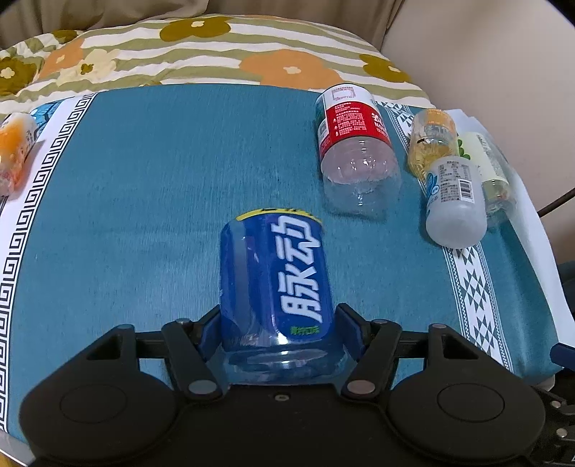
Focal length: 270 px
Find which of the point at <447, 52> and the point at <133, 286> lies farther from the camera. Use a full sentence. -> Of the point at <447, 52> and the point at <133, 286>, the one sitting further away is the point at <447, 52>.
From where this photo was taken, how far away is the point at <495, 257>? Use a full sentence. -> Along the camera's viewing axis, the point at <495, 257> is 0.238 m out.
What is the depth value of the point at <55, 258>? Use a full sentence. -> The estimated depth of the point at <55, 258> from the camera is 0.158 m.
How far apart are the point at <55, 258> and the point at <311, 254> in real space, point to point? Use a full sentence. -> The point at <55, 258> and the point at <311, 254> sit about 0.199 m from each other.
